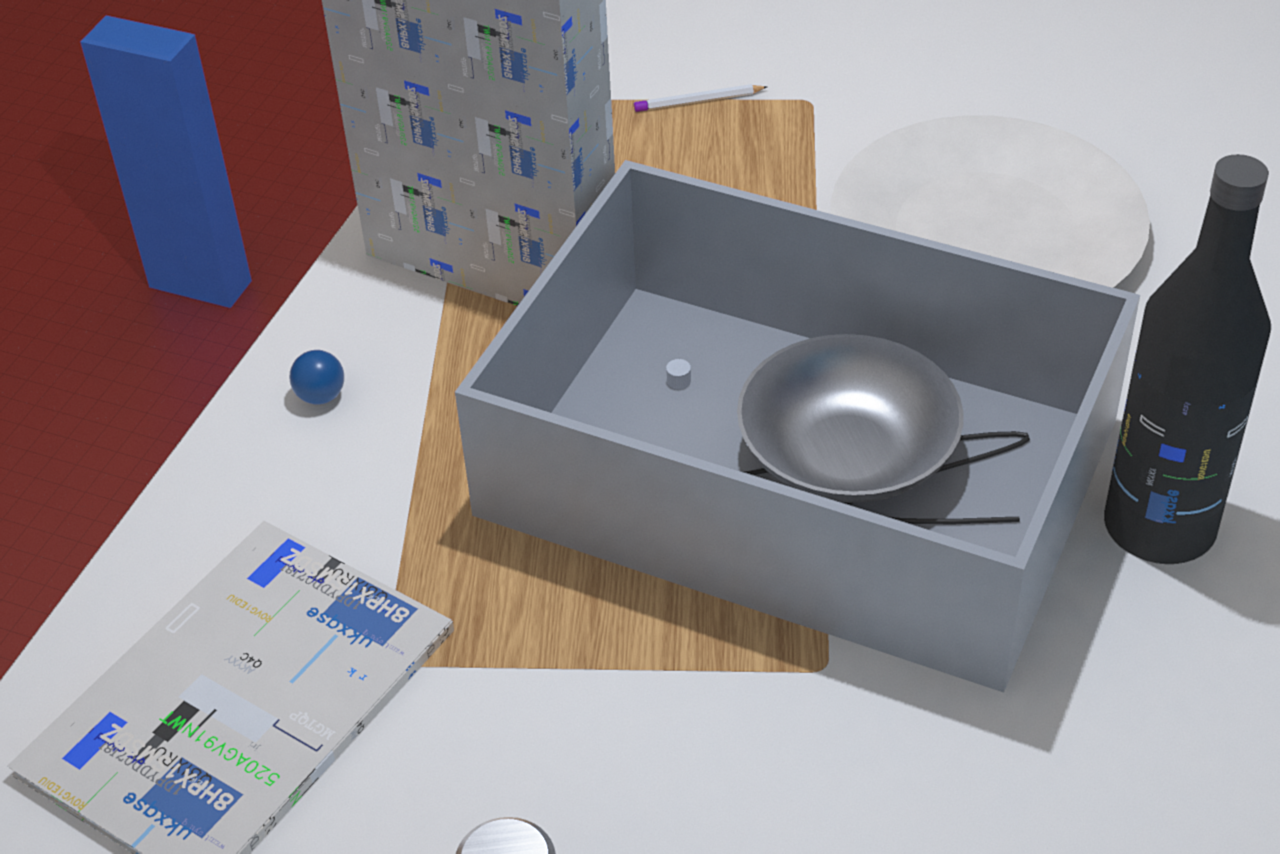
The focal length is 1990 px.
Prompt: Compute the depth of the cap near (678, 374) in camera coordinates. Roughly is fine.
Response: 1.4 meters

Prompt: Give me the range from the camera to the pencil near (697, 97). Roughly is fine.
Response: 1.7 meters

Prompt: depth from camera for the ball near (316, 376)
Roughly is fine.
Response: 1.4 meters

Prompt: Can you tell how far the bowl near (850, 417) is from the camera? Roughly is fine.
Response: 1.4 meters

